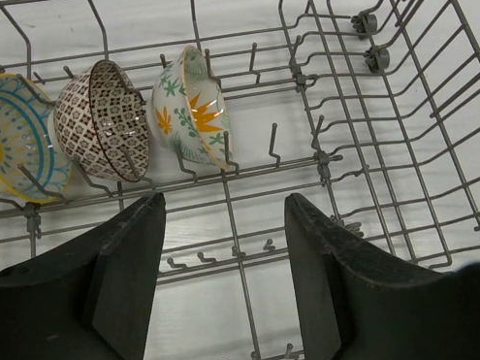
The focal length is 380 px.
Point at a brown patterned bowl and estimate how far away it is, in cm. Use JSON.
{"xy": [107, 94], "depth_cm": 38.9}
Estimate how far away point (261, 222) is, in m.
0.401
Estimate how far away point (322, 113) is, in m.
0.446
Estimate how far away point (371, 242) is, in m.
0.399
